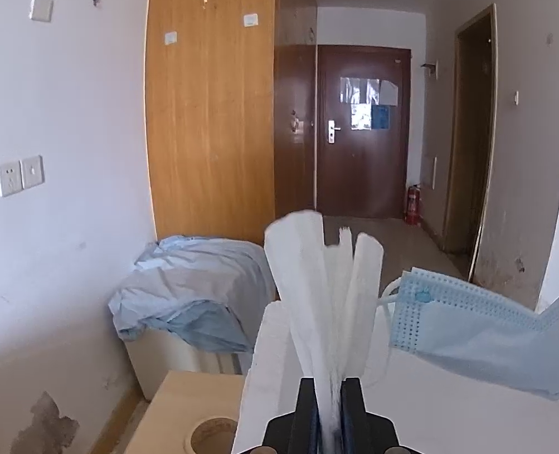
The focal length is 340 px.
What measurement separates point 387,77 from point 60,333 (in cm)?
373.3

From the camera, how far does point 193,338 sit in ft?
3.603

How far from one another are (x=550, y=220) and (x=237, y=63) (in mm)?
1530

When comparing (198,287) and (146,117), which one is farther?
(146,117)

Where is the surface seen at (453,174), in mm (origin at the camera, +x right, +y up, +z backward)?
(1416, 494, -2592)

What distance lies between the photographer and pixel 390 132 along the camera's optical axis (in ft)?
11.870

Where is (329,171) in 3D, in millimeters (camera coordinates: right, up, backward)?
(543, 639, -3836)

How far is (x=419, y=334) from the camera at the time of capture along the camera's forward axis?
0.132 m

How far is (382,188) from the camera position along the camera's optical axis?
3793mm

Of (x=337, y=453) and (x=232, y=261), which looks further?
(x=232, y=261)

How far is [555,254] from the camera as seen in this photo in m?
1.193

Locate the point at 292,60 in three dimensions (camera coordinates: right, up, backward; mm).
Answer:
(44, 956, -1801)

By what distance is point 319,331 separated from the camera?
0.112m

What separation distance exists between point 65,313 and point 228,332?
1.857 feet

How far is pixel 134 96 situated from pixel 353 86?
2.804 meters

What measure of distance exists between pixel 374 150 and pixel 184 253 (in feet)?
9.360

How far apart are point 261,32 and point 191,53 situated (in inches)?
11.96

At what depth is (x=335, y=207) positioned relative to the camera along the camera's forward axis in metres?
3.940

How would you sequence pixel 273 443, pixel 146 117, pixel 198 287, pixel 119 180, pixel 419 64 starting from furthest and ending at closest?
pixel 419 64
pixel 146 117
pixel 119 180
pixel 198 287
pixel 273 443

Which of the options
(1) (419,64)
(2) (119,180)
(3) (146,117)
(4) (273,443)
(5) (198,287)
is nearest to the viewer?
(4) (273,443)

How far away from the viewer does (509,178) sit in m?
1.630

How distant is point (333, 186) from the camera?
152.56 inches
